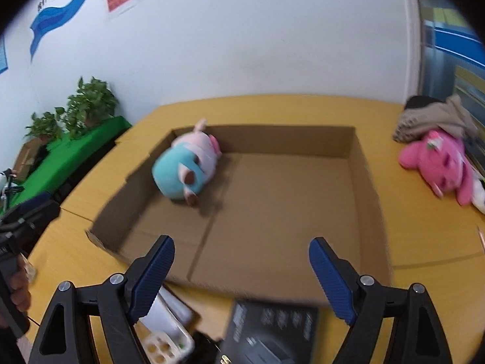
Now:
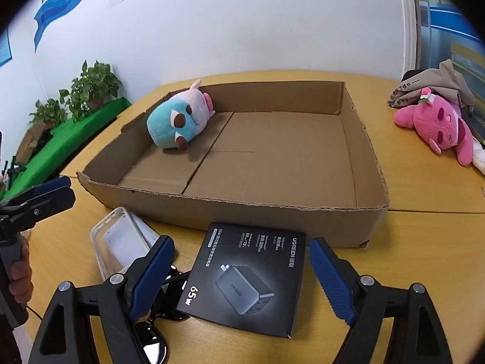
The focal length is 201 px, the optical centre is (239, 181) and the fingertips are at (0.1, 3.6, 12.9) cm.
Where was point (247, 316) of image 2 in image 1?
out of view
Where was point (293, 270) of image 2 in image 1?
[308, 342]
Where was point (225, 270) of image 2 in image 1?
[252, 344]
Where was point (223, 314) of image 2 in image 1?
out of view
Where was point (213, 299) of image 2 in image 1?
out of view
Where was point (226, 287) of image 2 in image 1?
[254, 357]
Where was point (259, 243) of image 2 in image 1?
[279, 321]
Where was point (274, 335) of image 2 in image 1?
out of view
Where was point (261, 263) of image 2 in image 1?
[283, 338]
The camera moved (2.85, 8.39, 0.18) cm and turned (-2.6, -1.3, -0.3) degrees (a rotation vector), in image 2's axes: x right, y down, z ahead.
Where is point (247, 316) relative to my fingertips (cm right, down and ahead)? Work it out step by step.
Same point in image 1: out of view, so can't triangulate
Depth: about 13.0 cm
Right of the camera: about 0.6 cm
Down from the camera: about 10.3 cm
From the fingertips = (right, down, depth) - fingertips = (0.6, 10.3, 13.0) - (0.1, 3.6, 12.9) = (0.5, 6.7, 0.1) cm
Is that point where the fingertips would close? no
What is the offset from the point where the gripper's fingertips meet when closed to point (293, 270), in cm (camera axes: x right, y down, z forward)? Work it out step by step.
Same point in image 1: (308, 342)
Lens distortion: too large to triangulate
Depth: about 15.3 cm
Right of the camera: about 4.5 cm
Down from the camera: about 7.4 cm
From the fingertips = (right, down, depth) - fingertips = (4.5, 7.4, 15.3) - (0.1, 3.6, 12.9) = (4.4, 3.8, 2.4) cm
Is that point where the fingertips would close? no
